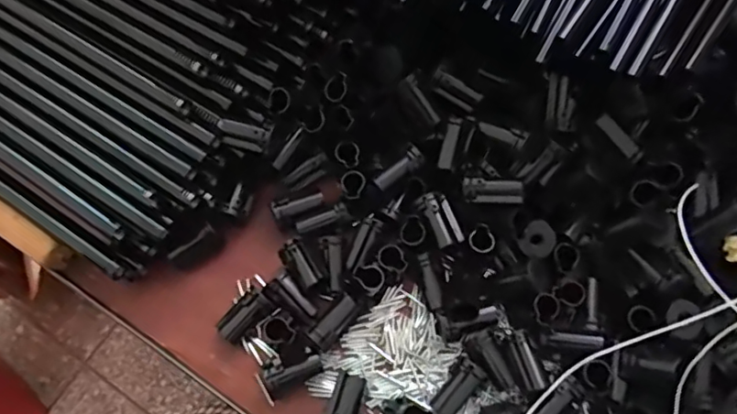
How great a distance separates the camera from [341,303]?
1.139ft

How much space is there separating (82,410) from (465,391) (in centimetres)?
96.1

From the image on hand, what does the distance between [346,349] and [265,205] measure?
110 mm

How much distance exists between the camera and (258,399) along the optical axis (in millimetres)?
342

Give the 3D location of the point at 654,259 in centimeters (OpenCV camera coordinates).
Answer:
(16.6, 3.1, 32.5)

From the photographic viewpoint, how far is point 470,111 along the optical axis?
0.357m

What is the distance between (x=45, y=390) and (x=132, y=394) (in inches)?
6.58

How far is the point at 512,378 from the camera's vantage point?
1.055 ft

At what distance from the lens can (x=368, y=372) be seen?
34.5 cm

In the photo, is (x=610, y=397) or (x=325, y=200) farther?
(x=325, y=200)

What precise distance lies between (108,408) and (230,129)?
894 millimetres

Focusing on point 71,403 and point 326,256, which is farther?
point 71,403

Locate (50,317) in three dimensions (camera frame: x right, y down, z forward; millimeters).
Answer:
(-611, 213, 1078)

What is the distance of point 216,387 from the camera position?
0.347 m

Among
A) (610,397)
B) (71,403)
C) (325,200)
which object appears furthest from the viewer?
(71,403)

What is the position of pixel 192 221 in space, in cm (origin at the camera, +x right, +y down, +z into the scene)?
(-11.3, 0.9, 36.0)

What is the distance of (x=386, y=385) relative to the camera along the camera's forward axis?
1.126 feet

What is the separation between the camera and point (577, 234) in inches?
13.26

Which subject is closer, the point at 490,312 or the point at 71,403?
the point at 490,312

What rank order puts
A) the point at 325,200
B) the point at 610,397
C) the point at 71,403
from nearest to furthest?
the point at 610,397 < the point at 325,200 < the point at 71,403

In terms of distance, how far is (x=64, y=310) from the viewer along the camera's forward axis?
108.2cm

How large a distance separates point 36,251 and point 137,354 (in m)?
0.785

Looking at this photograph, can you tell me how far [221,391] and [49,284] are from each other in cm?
85.6
